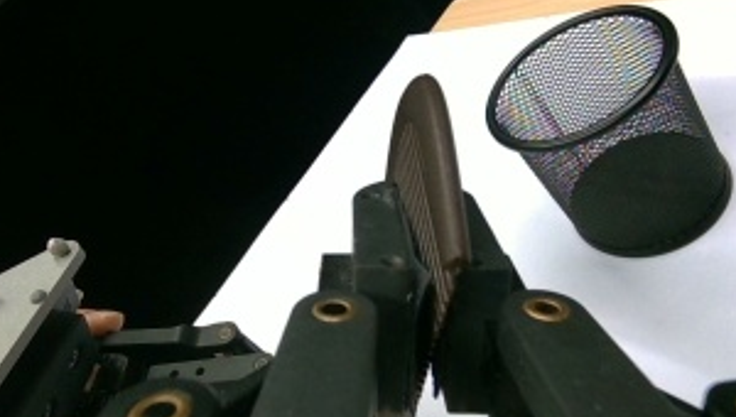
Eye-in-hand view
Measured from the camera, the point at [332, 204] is 51.2 cm away.
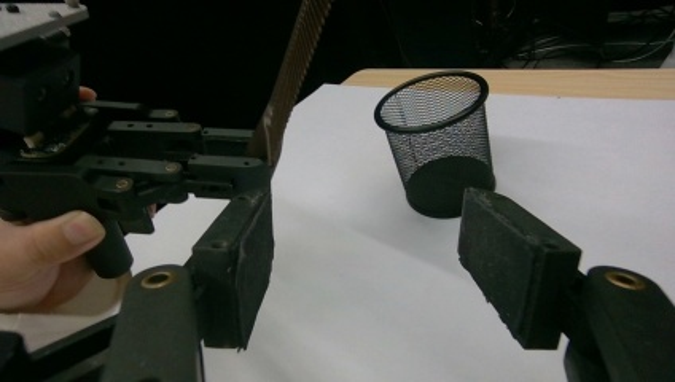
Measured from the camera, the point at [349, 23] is 142.2 cm away.
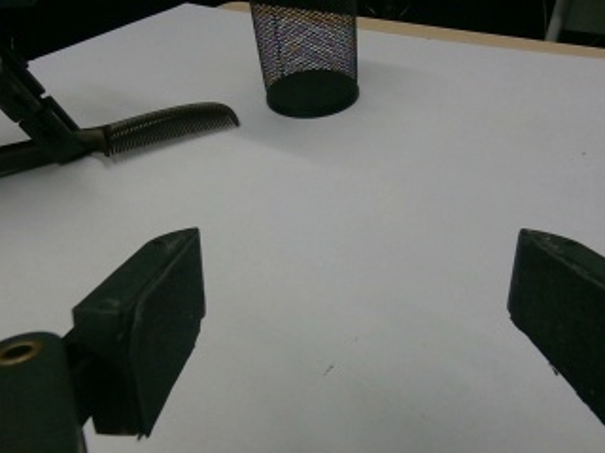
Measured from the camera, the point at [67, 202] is 28.8 cm away.
